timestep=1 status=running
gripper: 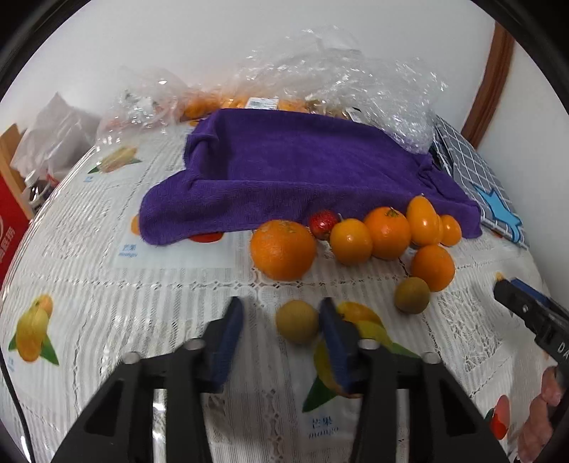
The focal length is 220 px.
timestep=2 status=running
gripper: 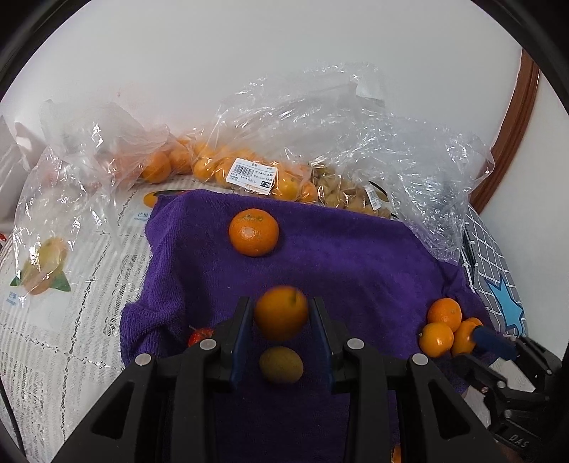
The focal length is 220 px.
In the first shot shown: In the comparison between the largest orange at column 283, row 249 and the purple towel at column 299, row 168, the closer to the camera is the largest orange.
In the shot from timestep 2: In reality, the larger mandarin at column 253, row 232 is 4.2cm wide.
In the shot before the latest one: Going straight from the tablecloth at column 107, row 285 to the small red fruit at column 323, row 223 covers 16.8cm.
